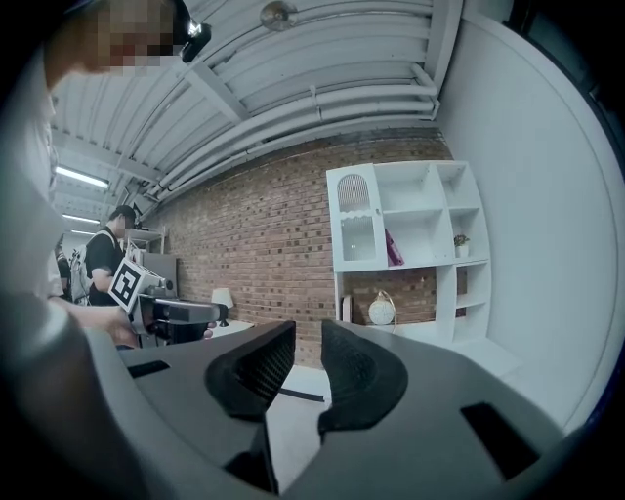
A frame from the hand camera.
<question>whats closer to the camera point <270, 294> or point <389, 259>
Reply in plain English.</question>
<answer>Point <389, 259> is in front.</answer>
<question>Tell me if point <227, 138> is farther away than point <216, 199>. Answer yes or no.</question>
<answer>no</answer>
<question>Depth reading at point <323, 119>? Reply in plain English.</question>
<answer>1.04 m.</answer>
<question>distance from point <216, 199> to point <323, 119>? Reply in plain English.</question>
<answer>Just about 1.53 m.</answer>
<question>how far away is point <293, 288> from the camera in this shot
Reply in plain English.</question>
<answer>The depth is 1.25 m.</answer>
<question>Give me the range from the camera to point <278, 296>. Reply in plain English.</question>
<answer>Roughly 1.28 m from the viewpoint.</answer>
